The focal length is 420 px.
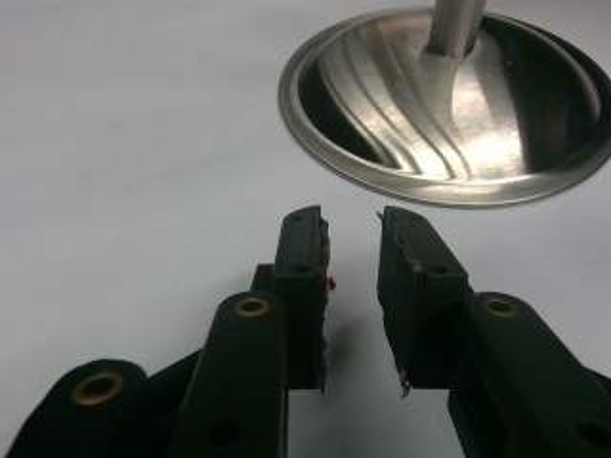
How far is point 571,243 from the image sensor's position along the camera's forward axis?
0.133 metres

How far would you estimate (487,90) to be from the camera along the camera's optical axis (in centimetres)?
17.3

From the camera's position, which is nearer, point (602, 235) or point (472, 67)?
point (602, 235)

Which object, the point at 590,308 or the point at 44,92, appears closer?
the point at 590,308

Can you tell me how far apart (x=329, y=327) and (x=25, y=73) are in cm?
21.0

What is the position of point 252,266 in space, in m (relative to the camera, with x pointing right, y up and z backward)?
(-0.017, -0.012, -0.135)

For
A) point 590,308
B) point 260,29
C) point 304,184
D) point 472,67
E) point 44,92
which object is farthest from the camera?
point 260,29

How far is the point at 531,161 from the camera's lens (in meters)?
0.152

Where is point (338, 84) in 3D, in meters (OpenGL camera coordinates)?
(0.015, 0.064, -0.183)

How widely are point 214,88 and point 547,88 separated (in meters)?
0.148

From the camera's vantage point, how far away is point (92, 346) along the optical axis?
0.397 ft

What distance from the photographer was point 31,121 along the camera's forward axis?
7.48 inches

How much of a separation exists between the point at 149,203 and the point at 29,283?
4.6 centimetres

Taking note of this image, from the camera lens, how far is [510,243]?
0.440ft

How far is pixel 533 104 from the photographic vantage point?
0.169 meters

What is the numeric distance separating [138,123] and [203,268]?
8.7 cm

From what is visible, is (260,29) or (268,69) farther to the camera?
(260,29)

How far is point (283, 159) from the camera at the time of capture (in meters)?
0.165

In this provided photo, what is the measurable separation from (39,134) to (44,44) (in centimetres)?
8.4

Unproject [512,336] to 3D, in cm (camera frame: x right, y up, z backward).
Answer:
(3.1, -1.6, -6.1)

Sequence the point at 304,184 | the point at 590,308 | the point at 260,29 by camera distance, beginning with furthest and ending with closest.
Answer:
the point at 260,29 → the point at 304,184 → the point at 590,308

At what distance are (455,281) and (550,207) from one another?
0.096 metres

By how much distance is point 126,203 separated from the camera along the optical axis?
15.5 centimetres
